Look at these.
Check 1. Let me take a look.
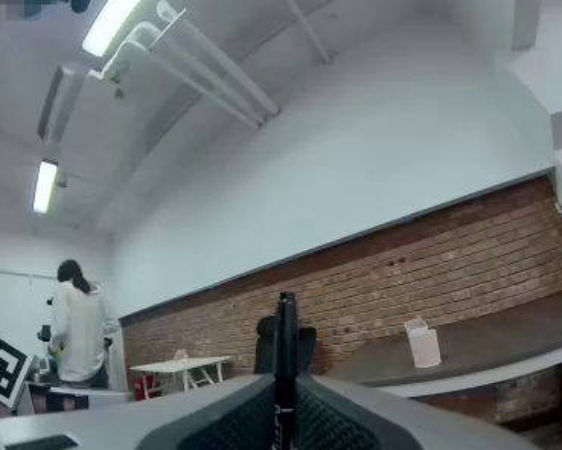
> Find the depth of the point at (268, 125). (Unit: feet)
Maybe 7.2 feet.
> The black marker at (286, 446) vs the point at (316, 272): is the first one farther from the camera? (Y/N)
N
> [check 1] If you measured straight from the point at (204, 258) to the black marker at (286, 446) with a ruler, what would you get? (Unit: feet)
Around 7.4 feet, point to point.
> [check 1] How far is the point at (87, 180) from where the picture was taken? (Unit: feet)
Looks like 9.6 feet.
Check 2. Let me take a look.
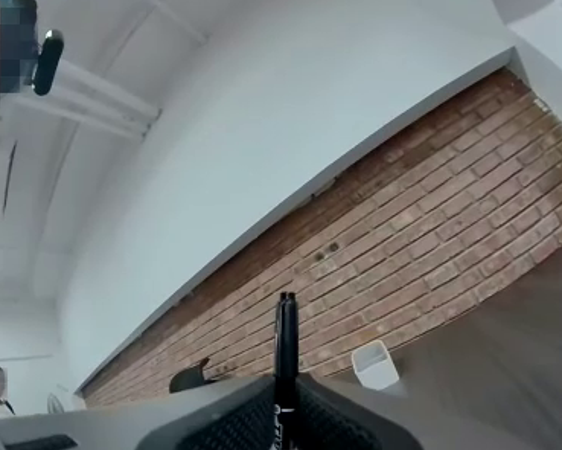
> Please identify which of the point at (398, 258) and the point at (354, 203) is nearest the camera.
The point at (398, 258) is the nearer one.
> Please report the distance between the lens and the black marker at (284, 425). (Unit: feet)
That's 0.3 feet.
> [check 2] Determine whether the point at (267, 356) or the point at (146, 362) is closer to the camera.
That would be the point at (267, 356).
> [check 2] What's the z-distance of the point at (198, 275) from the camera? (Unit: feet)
3.6 feet from the camera.
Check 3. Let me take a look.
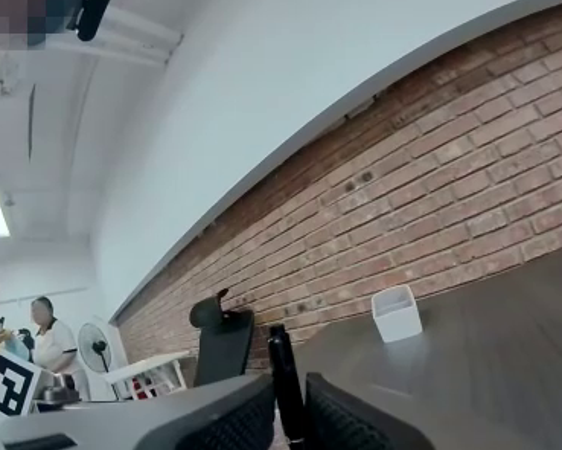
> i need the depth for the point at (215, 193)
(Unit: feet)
3.6 feet or so.
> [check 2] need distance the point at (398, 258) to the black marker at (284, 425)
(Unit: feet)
~2.6 feet
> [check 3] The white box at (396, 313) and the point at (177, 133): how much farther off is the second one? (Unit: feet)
By about 3.1 feet.
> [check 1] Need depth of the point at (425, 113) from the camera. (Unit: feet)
It's roughly 4.5 feet from the lens.
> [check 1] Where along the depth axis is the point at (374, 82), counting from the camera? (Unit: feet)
Approximately 5.5 feet.
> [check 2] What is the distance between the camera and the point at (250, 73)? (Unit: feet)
4.0 feet.
